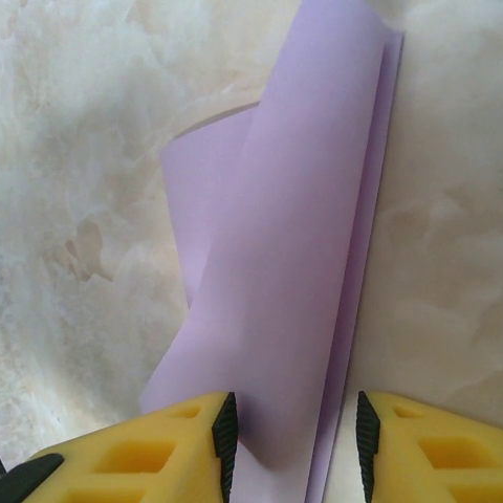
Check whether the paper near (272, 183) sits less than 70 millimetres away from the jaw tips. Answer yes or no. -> yes
